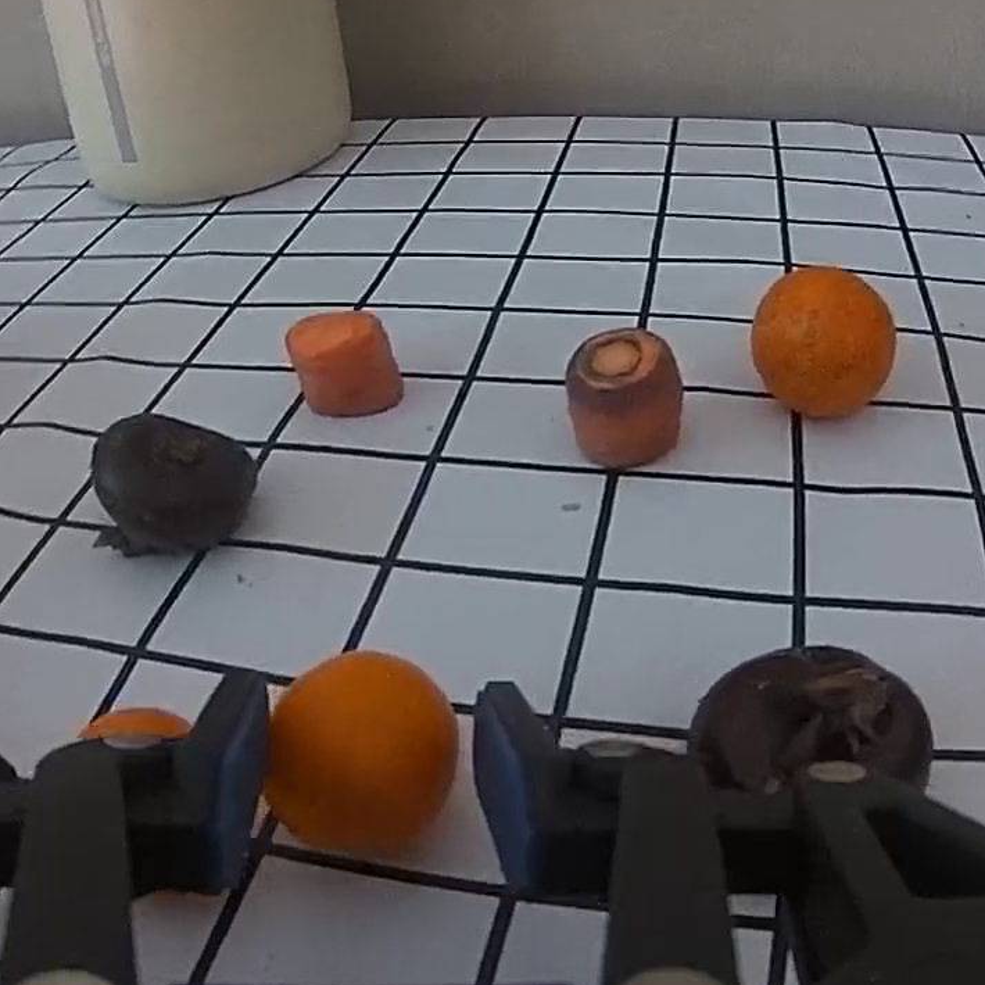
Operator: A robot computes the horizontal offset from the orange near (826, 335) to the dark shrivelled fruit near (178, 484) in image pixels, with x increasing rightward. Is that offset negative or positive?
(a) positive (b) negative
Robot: b
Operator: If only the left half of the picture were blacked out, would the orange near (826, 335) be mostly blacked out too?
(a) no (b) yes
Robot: a
